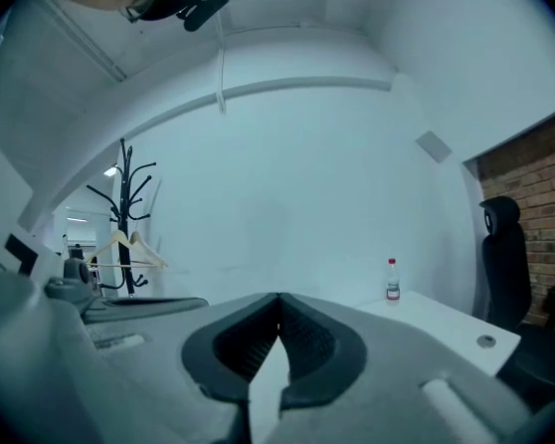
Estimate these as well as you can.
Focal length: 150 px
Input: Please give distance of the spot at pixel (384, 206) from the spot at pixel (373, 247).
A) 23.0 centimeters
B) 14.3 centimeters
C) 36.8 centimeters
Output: A) 23.0 centimeters
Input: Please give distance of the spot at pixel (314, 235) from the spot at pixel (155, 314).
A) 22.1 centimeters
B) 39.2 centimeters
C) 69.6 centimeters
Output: C) 69.6 centimeters
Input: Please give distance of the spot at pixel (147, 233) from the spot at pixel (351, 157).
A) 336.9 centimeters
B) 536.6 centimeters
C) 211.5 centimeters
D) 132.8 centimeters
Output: D) 132.8 centimeters
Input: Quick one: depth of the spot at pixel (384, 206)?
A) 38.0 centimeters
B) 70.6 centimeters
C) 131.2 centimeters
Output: B) 70.6 centimeters
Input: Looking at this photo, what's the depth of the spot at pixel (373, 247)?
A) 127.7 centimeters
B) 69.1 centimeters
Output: B) 69.1 centimeters
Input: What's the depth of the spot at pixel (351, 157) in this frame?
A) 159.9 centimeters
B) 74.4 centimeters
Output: B) 74.4 centimeters
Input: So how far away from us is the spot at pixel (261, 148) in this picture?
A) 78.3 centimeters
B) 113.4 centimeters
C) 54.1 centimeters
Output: A) 78.3 centimeters
